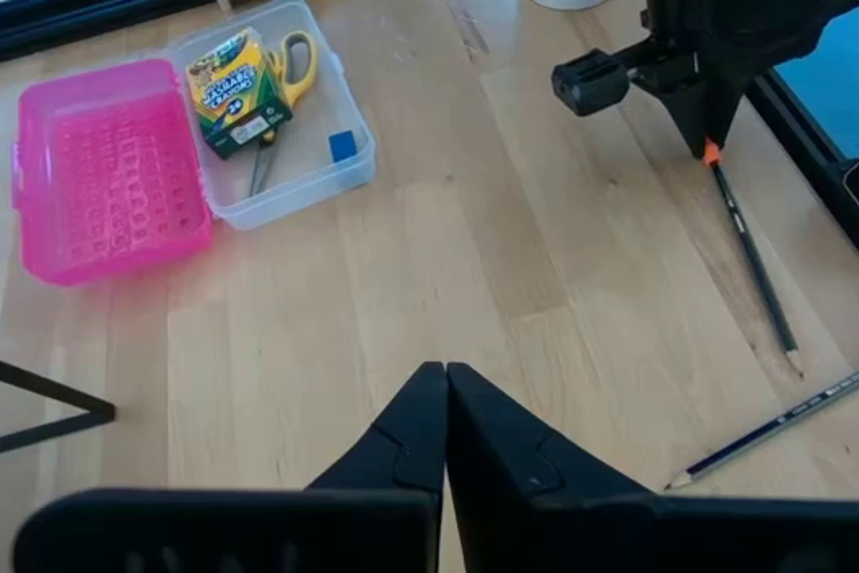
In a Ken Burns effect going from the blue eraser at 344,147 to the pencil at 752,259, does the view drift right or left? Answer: Right.
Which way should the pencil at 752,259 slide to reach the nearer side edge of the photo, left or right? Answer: Right.
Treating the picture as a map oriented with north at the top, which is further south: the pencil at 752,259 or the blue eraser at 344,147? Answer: The pencil.
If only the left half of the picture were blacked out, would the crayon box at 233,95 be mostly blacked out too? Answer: Yes.
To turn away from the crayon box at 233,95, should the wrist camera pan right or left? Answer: Right.
